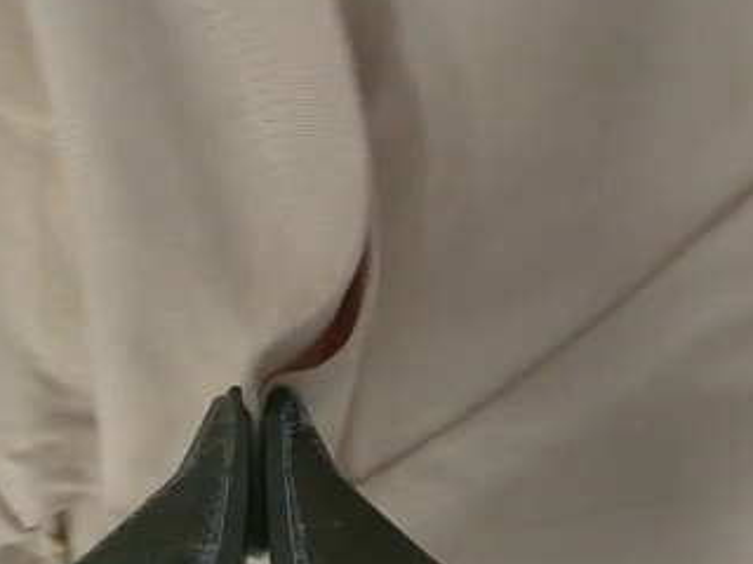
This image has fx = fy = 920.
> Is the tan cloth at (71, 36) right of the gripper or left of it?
Left.
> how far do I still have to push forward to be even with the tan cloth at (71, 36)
4.4 cm.
